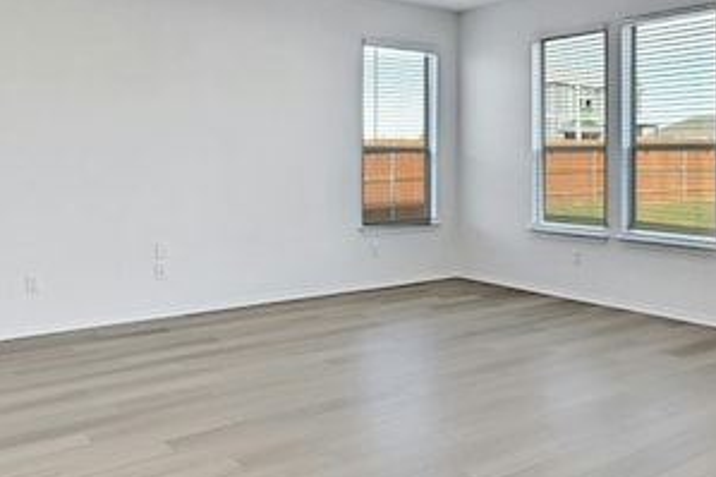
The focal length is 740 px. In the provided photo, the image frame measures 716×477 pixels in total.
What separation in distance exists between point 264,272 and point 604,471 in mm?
3952

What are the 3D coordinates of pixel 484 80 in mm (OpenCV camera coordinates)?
(1255, -1546, 7031)

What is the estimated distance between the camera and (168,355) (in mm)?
4931

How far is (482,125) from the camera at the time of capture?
7.13 metres

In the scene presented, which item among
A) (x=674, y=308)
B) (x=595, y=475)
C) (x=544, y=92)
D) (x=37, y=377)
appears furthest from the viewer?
(x=544, y=92)

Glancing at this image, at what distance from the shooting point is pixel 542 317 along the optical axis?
566 cm

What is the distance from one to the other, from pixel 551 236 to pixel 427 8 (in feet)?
8.26

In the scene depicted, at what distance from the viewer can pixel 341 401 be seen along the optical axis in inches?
155

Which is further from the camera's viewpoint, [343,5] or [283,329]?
[343,5]

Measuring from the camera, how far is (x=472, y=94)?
719 cm

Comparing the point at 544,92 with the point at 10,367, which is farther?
the point at 544,92

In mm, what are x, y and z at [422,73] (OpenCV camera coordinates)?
(658, -1634, 7168)

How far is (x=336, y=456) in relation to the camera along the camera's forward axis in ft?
10.6

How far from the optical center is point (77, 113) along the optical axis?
5559mm

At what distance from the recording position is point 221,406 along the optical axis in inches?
155

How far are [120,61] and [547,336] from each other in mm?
3682

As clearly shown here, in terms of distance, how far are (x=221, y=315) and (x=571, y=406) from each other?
3142 mm

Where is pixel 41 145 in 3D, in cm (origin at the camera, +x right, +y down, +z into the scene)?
(-215, -68, 546)

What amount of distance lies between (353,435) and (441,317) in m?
2.40

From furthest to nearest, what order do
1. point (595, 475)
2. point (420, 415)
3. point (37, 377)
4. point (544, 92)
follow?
point (544, 92)
point (37, 377)
point (420, 415)
point (595, 475)

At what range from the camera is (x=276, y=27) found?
6.28 metres

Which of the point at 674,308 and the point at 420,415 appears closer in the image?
the point at 420,415

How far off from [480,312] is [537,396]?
204 cm
